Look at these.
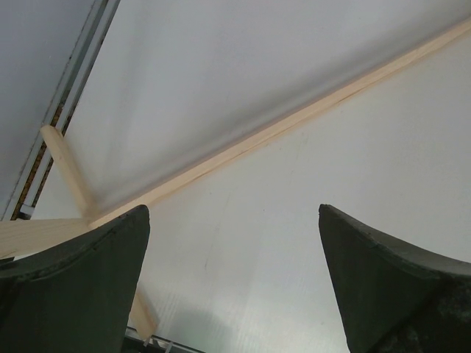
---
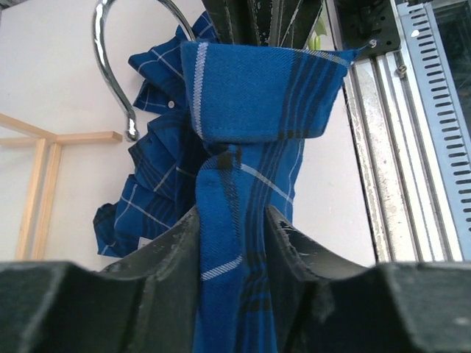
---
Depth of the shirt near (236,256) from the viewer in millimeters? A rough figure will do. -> 125 mm.
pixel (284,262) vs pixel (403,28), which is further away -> Pixel (403,28).
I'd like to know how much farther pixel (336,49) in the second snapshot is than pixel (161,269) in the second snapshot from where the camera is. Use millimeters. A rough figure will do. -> 342 mm.
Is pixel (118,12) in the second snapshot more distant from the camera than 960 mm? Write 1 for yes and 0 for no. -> 0
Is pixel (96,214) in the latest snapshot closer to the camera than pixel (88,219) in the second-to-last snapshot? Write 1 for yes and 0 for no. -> 0
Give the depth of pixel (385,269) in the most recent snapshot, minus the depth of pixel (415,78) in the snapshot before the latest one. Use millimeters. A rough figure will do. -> -339 mm.
